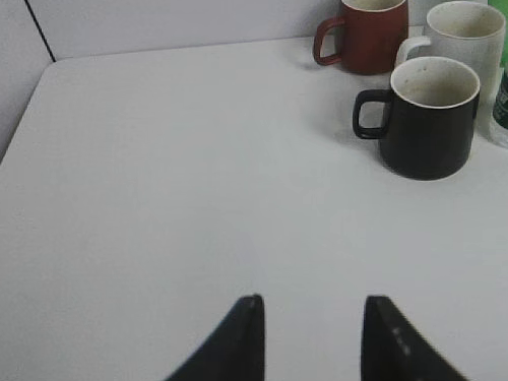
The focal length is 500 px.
Given the gripper's current pointing direction, how far ahead of the fingertips is the black cup?
=> Approximately 34.8 cm.
How far left/right must the TCP travel to sit in line with the black cup?
=> Right 10.9 cm.
